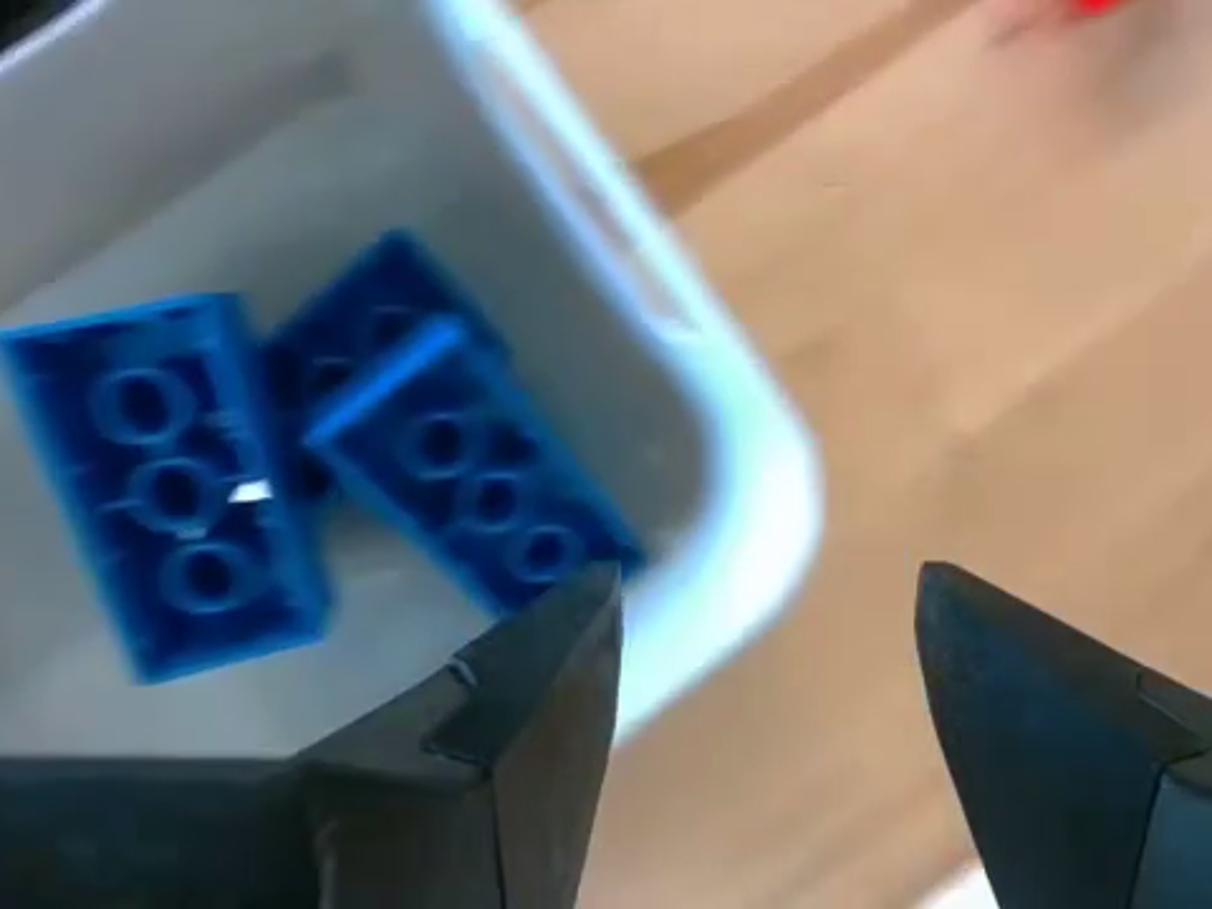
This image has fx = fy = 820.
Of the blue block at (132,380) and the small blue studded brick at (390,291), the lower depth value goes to the blue block.
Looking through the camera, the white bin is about 17.2 cm away.
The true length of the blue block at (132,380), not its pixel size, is 6.4 cm.
